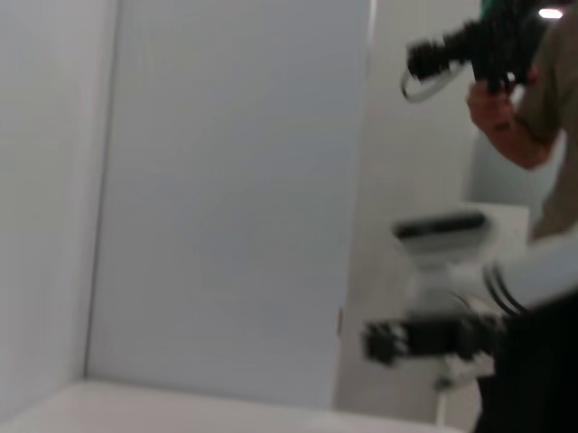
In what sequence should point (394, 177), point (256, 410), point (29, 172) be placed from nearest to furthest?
point (29, 172) < point (256, 410) < point (394, 177)

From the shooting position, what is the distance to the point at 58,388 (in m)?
0.794

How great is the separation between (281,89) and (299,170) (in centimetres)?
12.4

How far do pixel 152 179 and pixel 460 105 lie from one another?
3.719ft

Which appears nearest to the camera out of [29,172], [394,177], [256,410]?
[29,172]

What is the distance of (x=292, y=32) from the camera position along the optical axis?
81.9 centimetres

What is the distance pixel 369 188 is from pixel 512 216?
41.1cm

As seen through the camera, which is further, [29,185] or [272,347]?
[272,347]

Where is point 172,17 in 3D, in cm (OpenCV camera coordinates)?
(-16.5, -30.2, 83.0)

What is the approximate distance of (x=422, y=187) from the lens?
1.662 meters

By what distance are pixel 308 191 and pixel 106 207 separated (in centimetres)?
31.0

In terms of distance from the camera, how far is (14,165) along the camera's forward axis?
0.638 metres

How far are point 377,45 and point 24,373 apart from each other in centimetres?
135.6

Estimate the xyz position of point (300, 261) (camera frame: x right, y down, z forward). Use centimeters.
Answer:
(2.6, 6.4, 82.7)

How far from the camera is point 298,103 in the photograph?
0.821 meters

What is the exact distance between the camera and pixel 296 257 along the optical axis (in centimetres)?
82.7

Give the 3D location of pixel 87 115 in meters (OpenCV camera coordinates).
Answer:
(-0.275, -0.146, 0.777)

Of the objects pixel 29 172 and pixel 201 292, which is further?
pixel 201 292

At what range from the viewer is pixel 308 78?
0.819 meters

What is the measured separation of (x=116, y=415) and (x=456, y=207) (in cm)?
121.6

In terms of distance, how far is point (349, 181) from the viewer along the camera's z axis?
820 mm

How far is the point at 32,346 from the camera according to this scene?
71.5 centimetres

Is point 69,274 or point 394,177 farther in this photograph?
point 394,177
